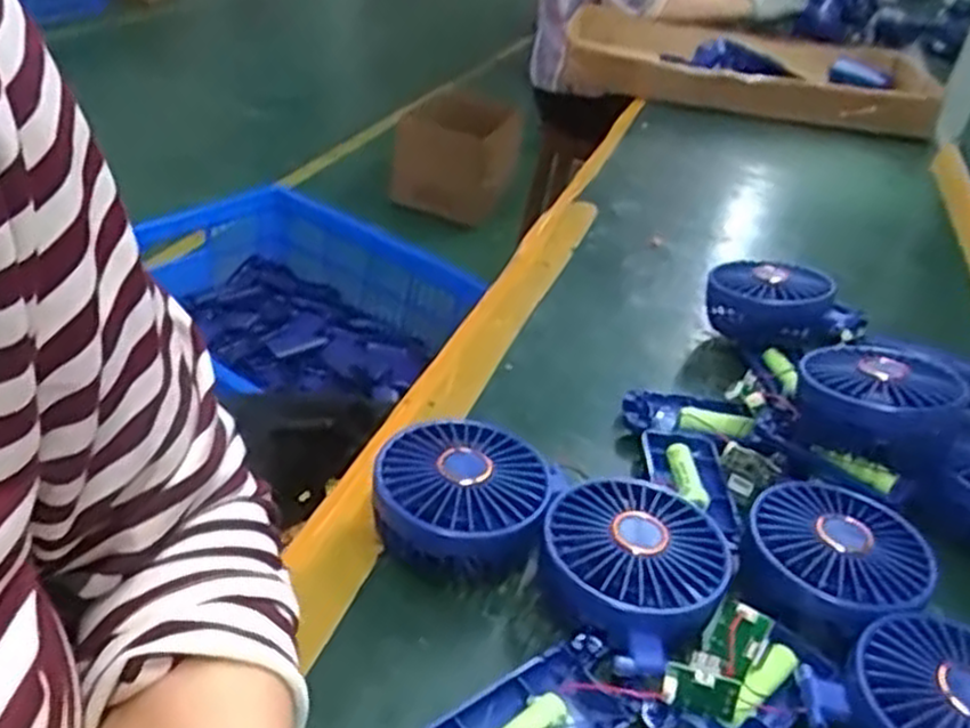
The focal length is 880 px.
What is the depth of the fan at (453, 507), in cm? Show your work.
Edge pixels: (372, 496), (554, 496)
True size ≈ 9.0 cm
Size in the image = 554 − 372 = 182 px
Distance = focal length × true size / size in the image = 880 × 9.0 / 182 = 43.5 cm
